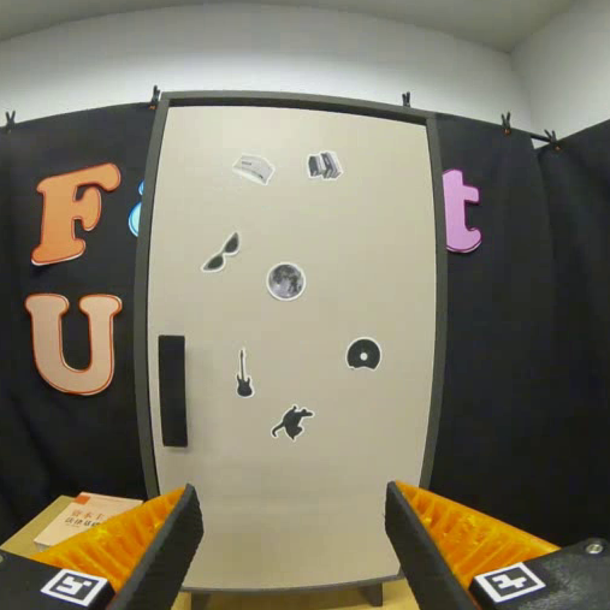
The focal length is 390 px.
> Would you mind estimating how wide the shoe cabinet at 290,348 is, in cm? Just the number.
37.2
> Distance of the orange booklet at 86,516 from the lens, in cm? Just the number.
70.2
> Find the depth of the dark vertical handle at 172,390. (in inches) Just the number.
16.6
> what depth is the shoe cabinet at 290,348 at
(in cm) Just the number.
45.0
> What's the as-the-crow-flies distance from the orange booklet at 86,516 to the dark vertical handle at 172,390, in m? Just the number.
0.595
